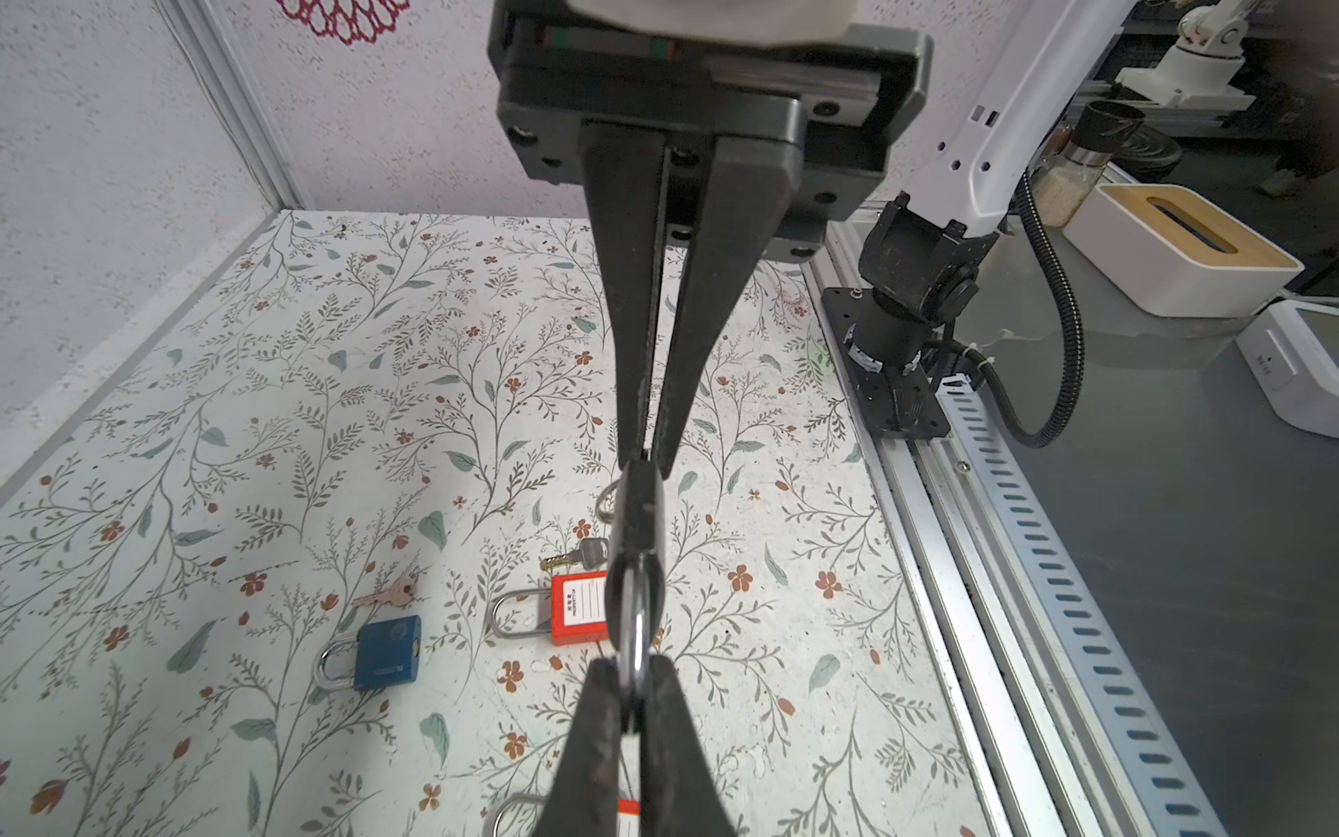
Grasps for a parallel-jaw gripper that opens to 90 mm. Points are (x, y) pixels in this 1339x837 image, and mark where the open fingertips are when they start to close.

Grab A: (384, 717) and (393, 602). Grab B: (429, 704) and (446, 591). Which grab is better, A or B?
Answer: A

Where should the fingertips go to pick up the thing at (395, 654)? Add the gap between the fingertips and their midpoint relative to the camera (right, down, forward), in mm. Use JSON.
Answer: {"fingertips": [[358, 714], [372, 612]], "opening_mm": 58, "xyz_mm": [-170, 149, 303]}

